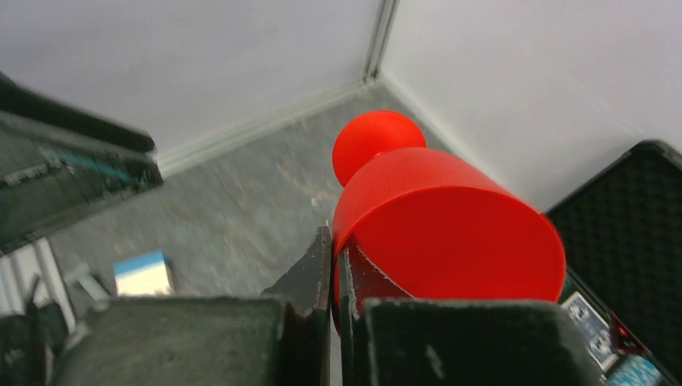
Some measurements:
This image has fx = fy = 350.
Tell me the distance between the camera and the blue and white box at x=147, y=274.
I'd estimate 484 mm.
